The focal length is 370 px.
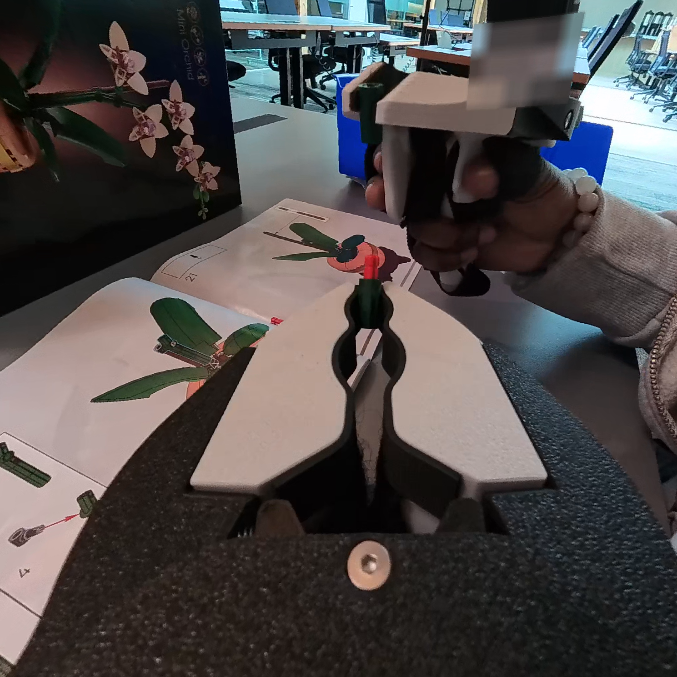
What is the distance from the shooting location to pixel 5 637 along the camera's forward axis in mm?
137

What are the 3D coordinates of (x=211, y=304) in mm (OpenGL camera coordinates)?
(-84, 24, -253)

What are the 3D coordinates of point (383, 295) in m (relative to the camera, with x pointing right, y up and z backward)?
(0.015, 0.015, -0.119)

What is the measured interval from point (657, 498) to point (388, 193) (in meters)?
0.195

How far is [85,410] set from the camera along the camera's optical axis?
0.655ft

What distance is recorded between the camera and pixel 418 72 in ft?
0.365

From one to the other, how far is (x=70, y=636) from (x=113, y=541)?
11 mm

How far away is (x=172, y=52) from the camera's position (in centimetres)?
26.0

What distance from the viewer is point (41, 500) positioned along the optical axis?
6.63 inches

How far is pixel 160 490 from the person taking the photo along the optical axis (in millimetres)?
68

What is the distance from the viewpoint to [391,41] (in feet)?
11.322

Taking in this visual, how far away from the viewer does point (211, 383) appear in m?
0.089

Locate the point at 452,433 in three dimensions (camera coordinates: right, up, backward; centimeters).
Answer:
(2.3, -1.8, -7.2)

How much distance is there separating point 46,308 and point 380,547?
286mm

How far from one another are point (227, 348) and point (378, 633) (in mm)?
192

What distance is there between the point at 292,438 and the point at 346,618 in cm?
3.2

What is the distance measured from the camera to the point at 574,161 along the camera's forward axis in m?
0.325
